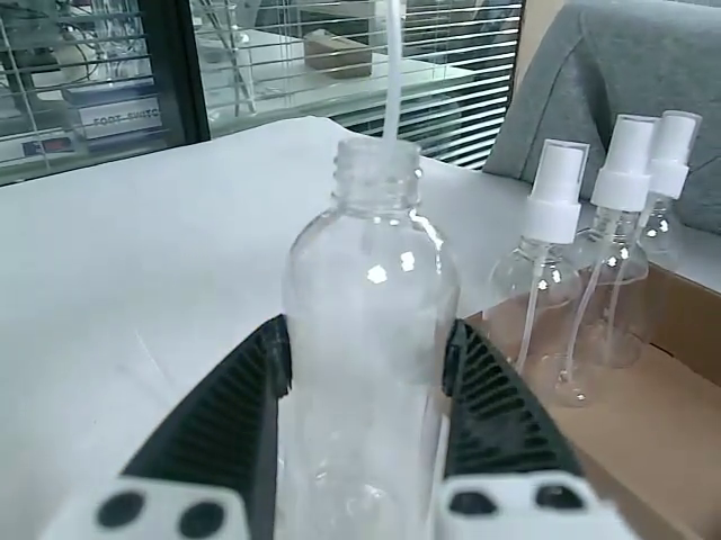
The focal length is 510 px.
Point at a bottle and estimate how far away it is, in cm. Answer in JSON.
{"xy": [372, 284], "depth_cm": 12.2}
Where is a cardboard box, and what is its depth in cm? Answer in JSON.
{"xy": [647, 441], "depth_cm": 27.6}
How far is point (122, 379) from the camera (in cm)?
30.4
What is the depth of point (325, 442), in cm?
13.9
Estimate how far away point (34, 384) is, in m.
0.295
